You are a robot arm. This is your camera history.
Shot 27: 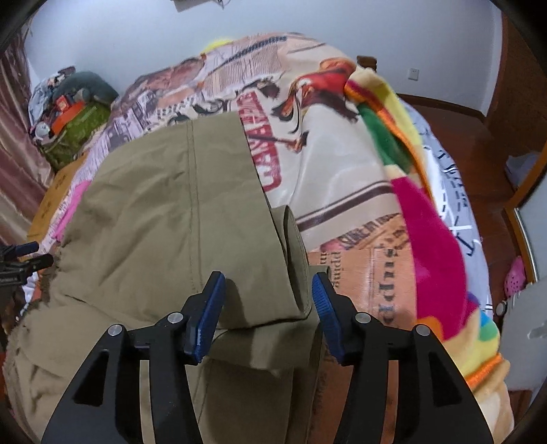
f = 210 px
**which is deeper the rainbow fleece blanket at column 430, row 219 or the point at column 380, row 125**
point at column 380, row 125

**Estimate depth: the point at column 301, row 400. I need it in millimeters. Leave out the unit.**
103

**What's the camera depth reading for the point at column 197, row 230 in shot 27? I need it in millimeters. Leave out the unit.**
159

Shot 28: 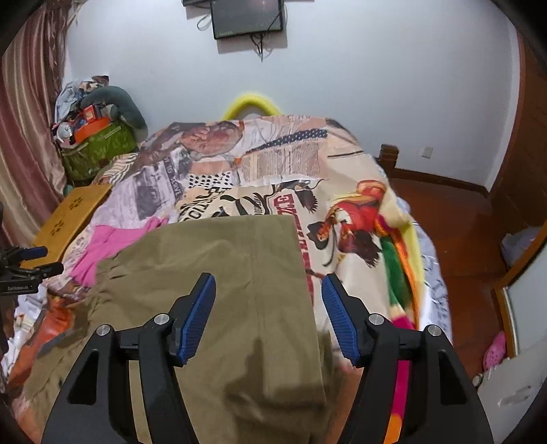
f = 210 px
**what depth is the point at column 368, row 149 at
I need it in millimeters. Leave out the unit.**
1287

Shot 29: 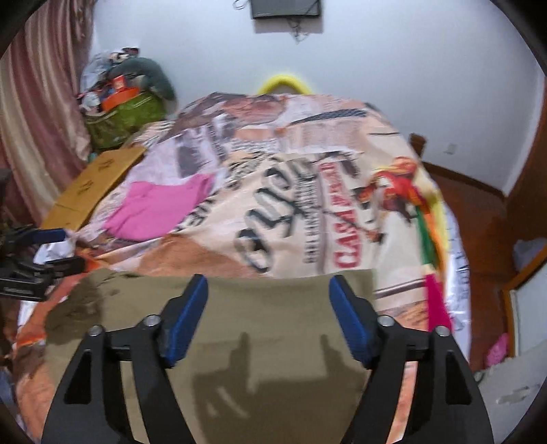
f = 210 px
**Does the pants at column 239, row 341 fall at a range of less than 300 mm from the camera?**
Yes

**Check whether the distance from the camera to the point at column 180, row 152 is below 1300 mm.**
Yes

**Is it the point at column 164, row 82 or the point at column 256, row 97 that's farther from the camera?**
point at column 164, row 82

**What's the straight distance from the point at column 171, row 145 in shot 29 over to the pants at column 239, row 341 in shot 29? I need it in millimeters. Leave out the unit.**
566

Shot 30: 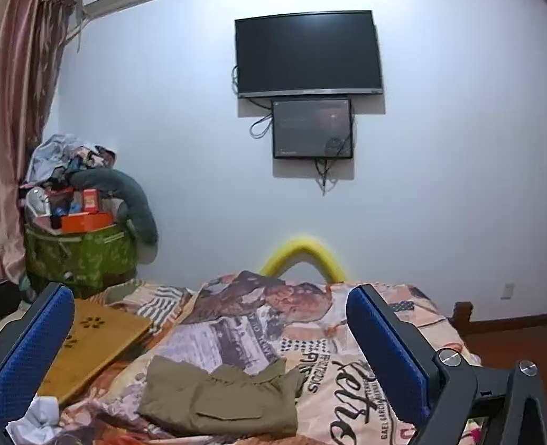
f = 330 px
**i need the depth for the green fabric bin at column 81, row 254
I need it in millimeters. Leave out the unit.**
1477

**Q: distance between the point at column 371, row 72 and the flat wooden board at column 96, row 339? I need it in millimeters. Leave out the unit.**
1588

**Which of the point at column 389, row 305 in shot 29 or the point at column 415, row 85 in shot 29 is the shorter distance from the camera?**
point at column 389, row 305 in shot 29

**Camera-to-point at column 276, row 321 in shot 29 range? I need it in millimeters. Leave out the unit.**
217

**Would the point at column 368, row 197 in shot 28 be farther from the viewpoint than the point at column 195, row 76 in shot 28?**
No

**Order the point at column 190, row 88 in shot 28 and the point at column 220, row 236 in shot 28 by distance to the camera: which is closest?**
point at column 220, row 236 in shot 28

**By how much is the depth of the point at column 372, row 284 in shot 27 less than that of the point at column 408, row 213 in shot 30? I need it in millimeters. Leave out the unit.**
1469

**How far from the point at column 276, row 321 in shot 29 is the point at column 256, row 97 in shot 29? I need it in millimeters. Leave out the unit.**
679

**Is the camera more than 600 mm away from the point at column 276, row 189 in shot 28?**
No

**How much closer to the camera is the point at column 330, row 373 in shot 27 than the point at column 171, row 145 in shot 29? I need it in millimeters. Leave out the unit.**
439

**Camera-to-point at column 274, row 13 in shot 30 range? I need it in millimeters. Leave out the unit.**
1509

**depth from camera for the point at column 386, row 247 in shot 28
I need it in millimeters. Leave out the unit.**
291

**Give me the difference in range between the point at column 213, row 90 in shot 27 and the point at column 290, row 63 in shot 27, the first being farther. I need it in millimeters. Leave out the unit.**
91

